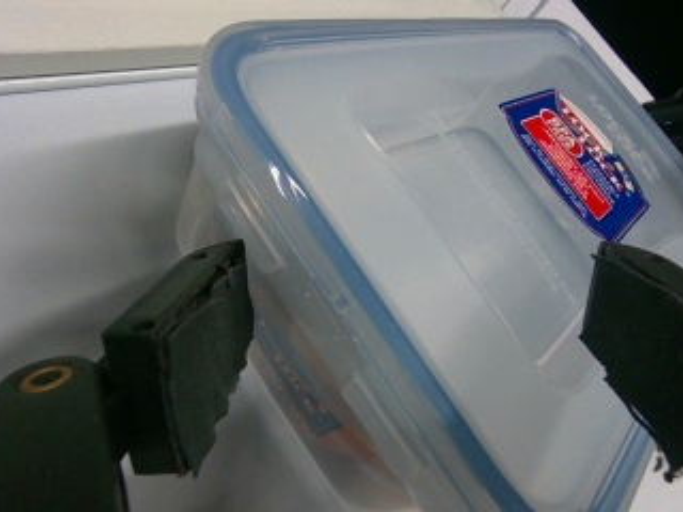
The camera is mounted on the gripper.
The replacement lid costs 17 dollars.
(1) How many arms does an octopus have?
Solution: Eight arms
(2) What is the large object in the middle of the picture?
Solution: It is a clear plastic food container with a lid.
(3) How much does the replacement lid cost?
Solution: The replacement lid costs 17 dollars.
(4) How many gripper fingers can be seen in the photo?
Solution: Two
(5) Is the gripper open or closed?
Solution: The gripper is open.
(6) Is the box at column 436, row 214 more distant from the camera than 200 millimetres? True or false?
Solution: False.
